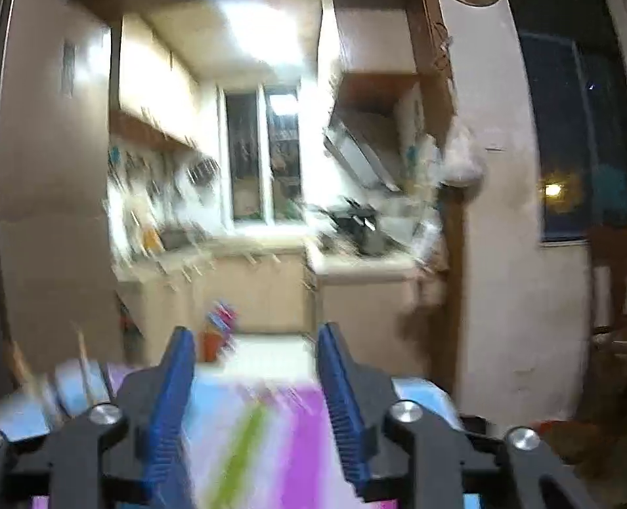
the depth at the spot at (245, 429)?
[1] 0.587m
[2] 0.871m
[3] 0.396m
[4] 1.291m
1
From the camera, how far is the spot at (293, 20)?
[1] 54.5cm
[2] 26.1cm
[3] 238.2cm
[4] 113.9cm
3
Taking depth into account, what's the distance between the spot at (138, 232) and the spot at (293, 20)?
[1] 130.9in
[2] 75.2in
2
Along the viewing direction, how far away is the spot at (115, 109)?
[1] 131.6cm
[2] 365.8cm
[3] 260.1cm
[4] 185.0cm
4
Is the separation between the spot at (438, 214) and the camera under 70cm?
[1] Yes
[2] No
2
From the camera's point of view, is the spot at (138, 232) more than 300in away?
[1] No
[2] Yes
1
